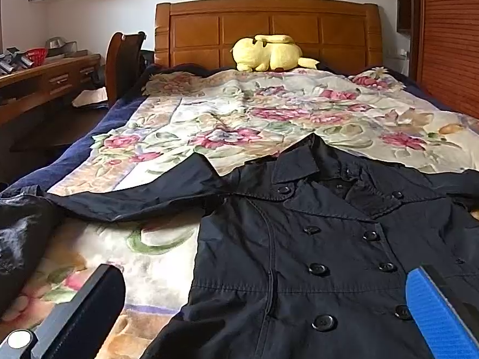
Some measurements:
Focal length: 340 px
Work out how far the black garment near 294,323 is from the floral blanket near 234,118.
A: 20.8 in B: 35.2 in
B
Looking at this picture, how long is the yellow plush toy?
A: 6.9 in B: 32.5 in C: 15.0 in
C
